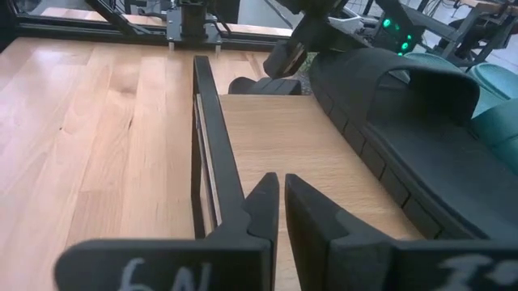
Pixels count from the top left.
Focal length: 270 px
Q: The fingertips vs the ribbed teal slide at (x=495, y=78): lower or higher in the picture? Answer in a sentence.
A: The fingertips are lower in the picture.
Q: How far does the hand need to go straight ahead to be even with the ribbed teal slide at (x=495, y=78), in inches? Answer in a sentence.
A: Moving straight along its axis, the tool tip reaches the level of the ribbed teal slide at (x=495, y=78) after 7.8 inches.
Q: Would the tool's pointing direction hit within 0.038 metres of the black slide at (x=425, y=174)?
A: no
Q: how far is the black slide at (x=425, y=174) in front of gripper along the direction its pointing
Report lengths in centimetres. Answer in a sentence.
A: To be level with the black slide at (x=425, y=174), the gripper must still advance 5.0 centimetres.
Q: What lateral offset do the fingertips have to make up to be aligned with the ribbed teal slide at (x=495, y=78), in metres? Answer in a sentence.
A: The lateral move that lines the hand up with the ribbed teal slide at (x=495, y=78) is 0.249 metres right.
